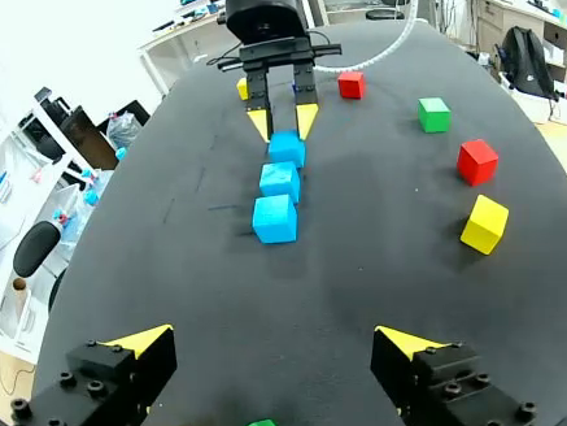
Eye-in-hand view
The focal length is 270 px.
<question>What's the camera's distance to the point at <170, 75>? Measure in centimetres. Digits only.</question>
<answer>275.8</answer>
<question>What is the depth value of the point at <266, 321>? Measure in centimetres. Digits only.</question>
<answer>19.8</answer>
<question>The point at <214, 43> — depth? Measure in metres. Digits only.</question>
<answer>2.754</answer>
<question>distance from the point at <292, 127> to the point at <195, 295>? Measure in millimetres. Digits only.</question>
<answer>235</answer>
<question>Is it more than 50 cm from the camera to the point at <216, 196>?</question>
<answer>No</answer>
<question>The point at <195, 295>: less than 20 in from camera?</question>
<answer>Yes</answer>
